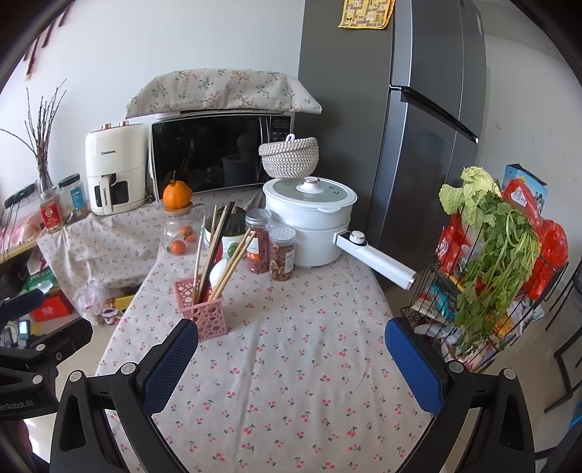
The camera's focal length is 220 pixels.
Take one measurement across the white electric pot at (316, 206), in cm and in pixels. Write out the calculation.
True size ~ 19.7 cm
Edges: (332, 261), (348, 187)
Size in the image = sqrt((348 - 332)**2 + (261 - 187)**2) = 76 px
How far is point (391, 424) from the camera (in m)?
0.246
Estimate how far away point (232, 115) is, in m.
0.551
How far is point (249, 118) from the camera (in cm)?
58.1
